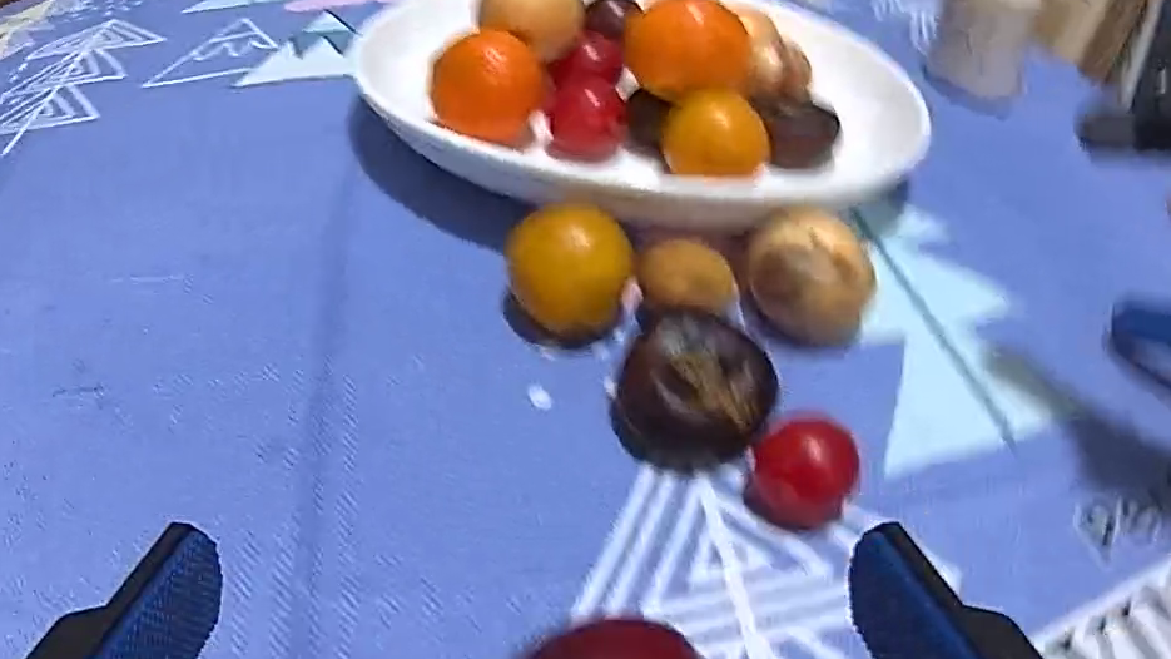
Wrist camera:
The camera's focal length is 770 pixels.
If you crop this photo from the bottom edge upward, is the small brown fruit seen at column 685, row 277 the last of the two to be cut away, compared with the dark purple fruit seen at column 695, row 390?
(A) no (B) yes
Answer: B
In standard image coordinates, where y grows downward, which of the tan round fruit seen at column 810, row 277 or the dark purple fruit seen at column 695, row 390 has the smaller y value?
(A) the dark purple fruit (B) the tan round fruit
Answer: B
Suppose a half-photo thumbnail must include the part of the white oval plate seen at column 871, row 145. Which half, right or left, should it show?
(A) right (B) left
Answer: A
